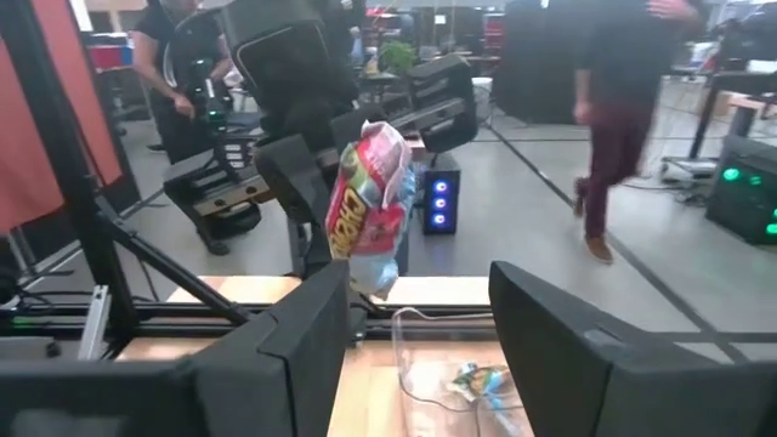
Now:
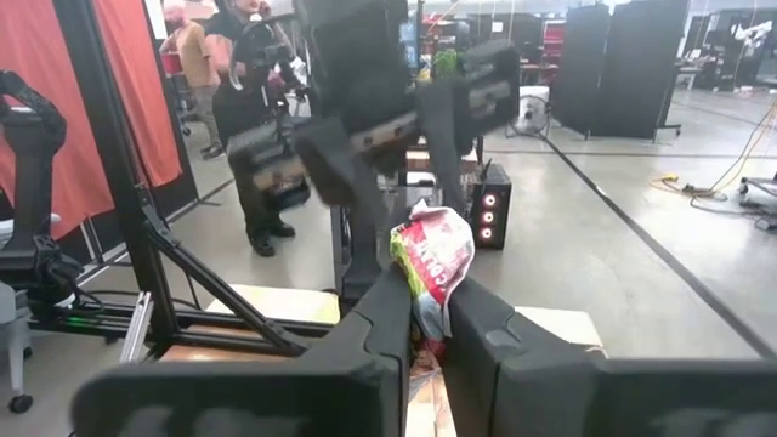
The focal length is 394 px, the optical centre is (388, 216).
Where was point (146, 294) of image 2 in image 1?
[102, 287]
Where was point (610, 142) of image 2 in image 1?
[549, 129]
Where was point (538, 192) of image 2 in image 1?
[486, 178]
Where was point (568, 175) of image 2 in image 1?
[513, 161]
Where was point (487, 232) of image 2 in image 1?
[440, 218]
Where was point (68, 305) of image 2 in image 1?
[12, 308]
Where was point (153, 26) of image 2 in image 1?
[77, 16]
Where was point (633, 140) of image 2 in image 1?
[570, 126]
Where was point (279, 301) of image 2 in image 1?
[242, 288]
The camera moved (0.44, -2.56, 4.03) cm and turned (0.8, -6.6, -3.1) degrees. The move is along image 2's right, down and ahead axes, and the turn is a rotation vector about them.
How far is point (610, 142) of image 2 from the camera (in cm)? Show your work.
Match in image 1: (549, 129)
Lens distortion: small
Without the rotation = (549, 129) rotated by (-0.8, 6.6, 3.1) degrees = (609, 141)
Disparity in x = 609 - 610 = -1 px, too small to triangulate
Depth ≈ 513.1 cm
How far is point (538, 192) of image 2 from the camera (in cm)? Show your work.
Match in image 1: (486, 178)
Lens distortion: small
Without the rotation = (486, 178) rotated by (-0.8, 6.6, 3.1) degrees = (538, 189)
Disparity in y = 189 - 192 = -3 px, too small to triangulate
Depth ≈ 373.3 cm
